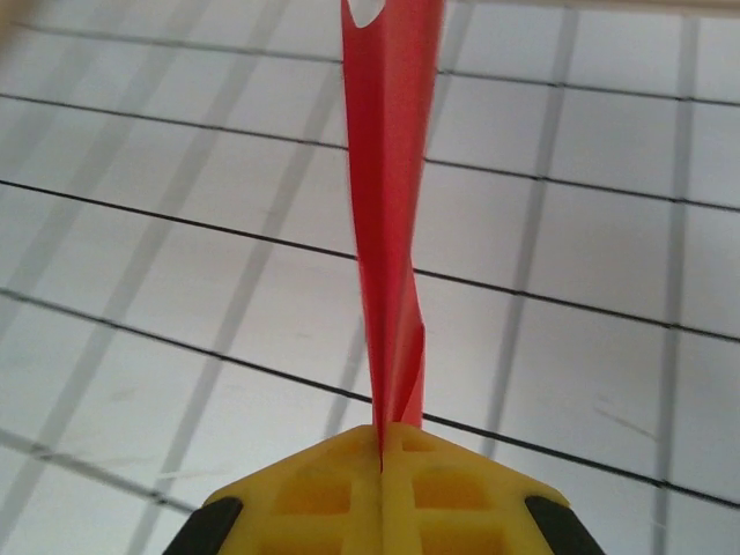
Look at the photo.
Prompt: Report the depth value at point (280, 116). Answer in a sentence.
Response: Its depth is about 42.4 cm.

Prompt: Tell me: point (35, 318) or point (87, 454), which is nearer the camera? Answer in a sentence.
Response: The nearer one is point (87, 454).

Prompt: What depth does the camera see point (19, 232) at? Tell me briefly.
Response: Close to 41.2 cm.

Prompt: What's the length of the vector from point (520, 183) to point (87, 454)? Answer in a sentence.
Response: It's about 37.9 cm.

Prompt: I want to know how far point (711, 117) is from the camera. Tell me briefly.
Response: Around 36.0 cm.

